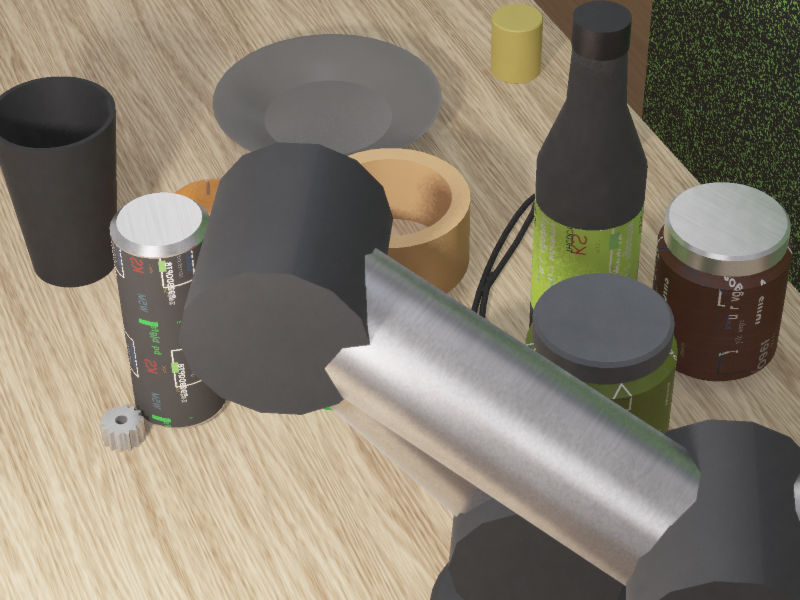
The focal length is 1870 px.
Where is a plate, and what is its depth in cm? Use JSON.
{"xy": [328, 95], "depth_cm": 129.3}
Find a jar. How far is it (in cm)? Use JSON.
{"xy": [724, 278], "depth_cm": 102.7}
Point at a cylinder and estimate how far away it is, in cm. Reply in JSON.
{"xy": [516, 43], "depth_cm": 128.5}
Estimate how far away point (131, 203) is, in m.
0.996
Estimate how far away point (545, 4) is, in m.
2.788
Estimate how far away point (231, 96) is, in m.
1.273
